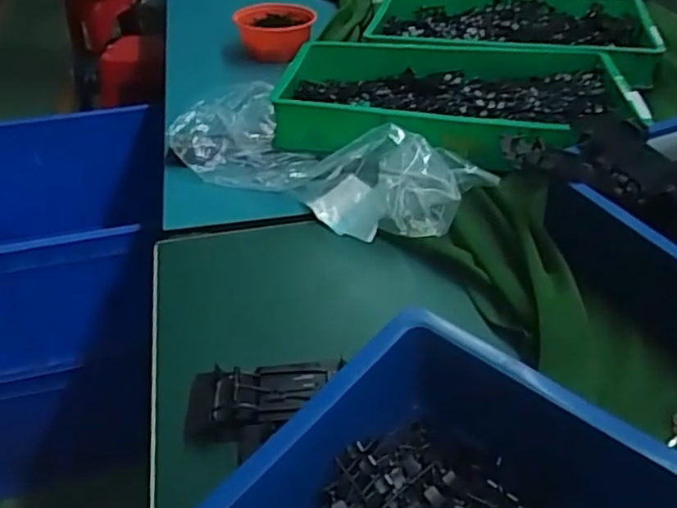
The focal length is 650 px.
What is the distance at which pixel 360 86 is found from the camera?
115.3cm

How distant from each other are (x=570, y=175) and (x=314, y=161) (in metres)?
0.36

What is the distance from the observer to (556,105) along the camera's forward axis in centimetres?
96.5

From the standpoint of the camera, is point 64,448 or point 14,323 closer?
point 14,323

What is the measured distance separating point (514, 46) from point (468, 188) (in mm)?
413

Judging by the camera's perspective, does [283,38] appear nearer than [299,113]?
No

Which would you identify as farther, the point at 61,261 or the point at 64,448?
the point at 64,448

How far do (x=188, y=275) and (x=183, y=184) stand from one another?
0.555 ft

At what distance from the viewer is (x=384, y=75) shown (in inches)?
45.74

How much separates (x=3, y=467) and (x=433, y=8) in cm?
132.2

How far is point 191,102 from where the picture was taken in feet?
3.69

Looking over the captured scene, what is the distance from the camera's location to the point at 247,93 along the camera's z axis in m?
1.13

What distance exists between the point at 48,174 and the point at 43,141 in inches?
3.20

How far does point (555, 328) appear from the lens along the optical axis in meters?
0.62

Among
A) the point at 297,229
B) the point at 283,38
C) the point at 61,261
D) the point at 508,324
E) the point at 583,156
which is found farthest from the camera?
the point at 283,38

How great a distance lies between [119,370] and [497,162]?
0.81m

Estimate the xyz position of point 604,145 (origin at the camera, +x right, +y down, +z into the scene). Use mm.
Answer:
(321, -131, 781)

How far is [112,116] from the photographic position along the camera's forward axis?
1422 mm

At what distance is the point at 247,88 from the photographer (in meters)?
1.13

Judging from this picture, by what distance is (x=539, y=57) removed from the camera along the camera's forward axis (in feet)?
3.57

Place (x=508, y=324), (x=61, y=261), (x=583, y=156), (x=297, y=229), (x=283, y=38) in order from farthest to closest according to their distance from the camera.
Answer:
1. (x=283, y=38)
2. (x=61, y=261)
3. (x=297, y=229)
4. (x=583, y=156)
5. (x=508, y=324)

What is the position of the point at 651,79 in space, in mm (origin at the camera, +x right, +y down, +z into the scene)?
(539, -302, 1117)

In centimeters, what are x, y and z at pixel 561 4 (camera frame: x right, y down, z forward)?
(44.2, -49.3, 128.0)
